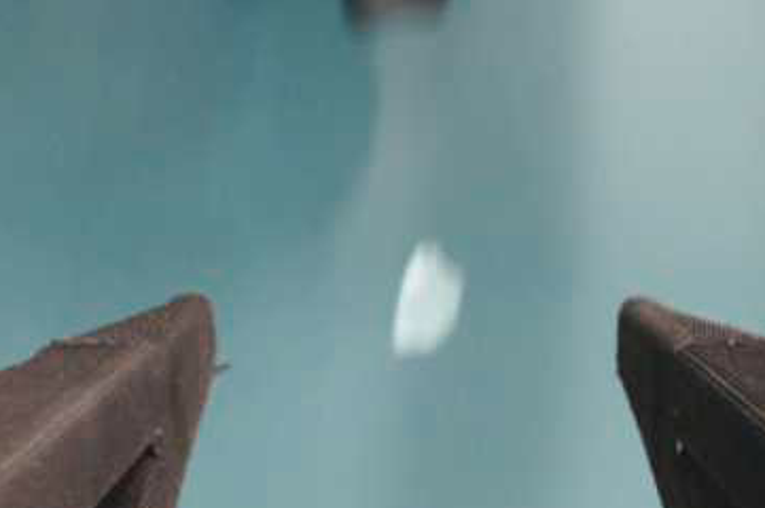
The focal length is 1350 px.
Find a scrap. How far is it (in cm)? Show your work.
Position in the image: (422, 299)
Opposite edges: (418, 356), (440, 246)
Size in pixels = sqrt((440 - 418)^2 + (356 - 246)^2) = 112 px
Real size ≈ 2.2 cm
Distance from the camera = focal length * real size / size in pixels = 1350 * 2.2 / 112 = 26.5 cm
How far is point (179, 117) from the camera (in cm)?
26.7
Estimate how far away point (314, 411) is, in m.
0.259
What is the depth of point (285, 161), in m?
0.268
